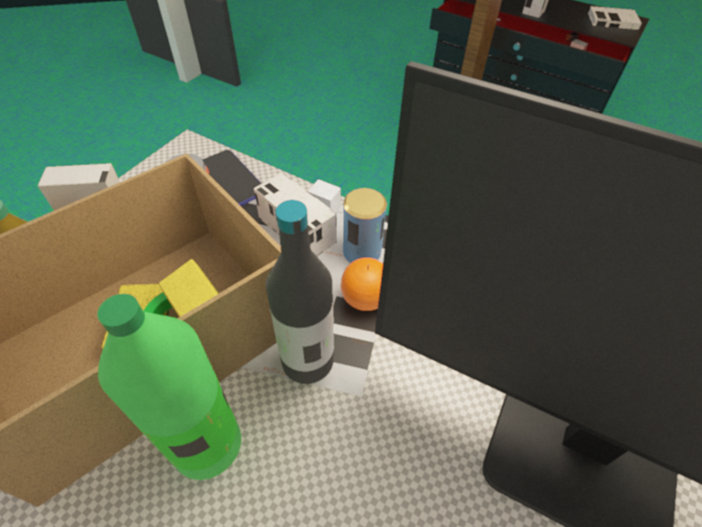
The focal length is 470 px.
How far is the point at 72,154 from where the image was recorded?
80.84 inches

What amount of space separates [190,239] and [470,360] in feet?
1.68

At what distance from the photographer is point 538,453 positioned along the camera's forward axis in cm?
59.2

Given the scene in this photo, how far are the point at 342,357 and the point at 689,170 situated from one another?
1.616 feet

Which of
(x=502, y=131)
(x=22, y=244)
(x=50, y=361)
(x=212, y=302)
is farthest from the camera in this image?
(x=50, y=361)

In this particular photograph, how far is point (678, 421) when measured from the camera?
0.45 m

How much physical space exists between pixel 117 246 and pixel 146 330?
396 mm

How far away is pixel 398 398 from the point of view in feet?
2.11

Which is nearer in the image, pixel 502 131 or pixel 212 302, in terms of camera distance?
pixel 502 131

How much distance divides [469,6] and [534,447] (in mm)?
2165

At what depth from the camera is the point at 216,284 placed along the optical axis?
29.77 inches

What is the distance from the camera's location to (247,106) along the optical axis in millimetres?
2316

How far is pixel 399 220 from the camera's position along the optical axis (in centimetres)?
43.9

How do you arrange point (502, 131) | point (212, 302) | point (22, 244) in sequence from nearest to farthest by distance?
1. point (502, 131)
2. point (212, 302)
3. point (22, 244)

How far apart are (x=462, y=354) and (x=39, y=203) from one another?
6.308 feet

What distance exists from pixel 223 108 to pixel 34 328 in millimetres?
1817

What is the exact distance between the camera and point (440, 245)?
43.5 cm

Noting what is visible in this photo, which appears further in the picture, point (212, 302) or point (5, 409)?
point (5, 409)

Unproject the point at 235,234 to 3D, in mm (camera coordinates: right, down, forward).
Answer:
(-173, -43, 701)

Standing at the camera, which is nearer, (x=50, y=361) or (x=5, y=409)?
(x=5, y=409)

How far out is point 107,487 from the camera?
22.31 inches

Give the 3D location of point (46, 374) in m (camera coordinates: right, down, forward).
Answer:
(-0.423, 0.154, 0.653)

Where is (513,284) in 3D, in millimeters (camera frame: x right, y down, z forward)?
(148, 19, 425)
